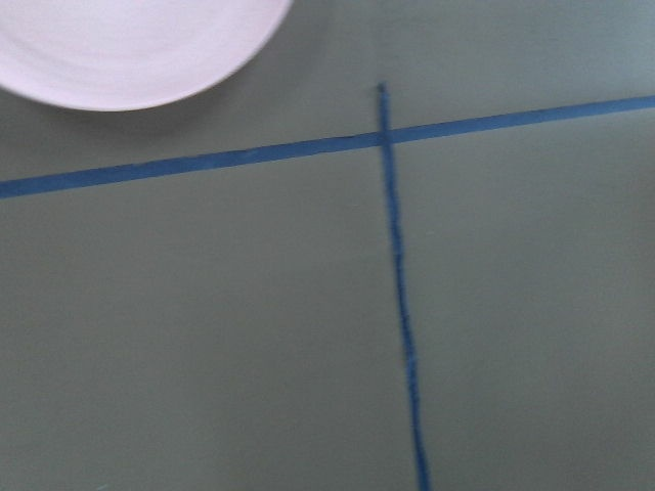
Input: Find the depth of the point at x=495, y=262. A rough figure will do.
Output: Maybe 0.38m.
Input: Say how far the point at x=253, y=56 is from the point at x=484, y=18. A rough figure will do.
Output: It comes to 0.18m.
Input: Depth reading at the point at x=29, y=407? A rough figure will do.
Output: It's roughly 0.29m from the lens.
Input: Which of the point at x=183, y=118 and the point at x=484, y=18 is the camera farther from?
Output: The point at x=484, y=18 is further away.
Input: From the camera, how far is the point at x=253, y=56? A rough figure will do.
Output: Depth: 0.32m.
Input: quick q: the point at x=386, y=291 farther from cam than the point at x=111, y=125?
Output: yes
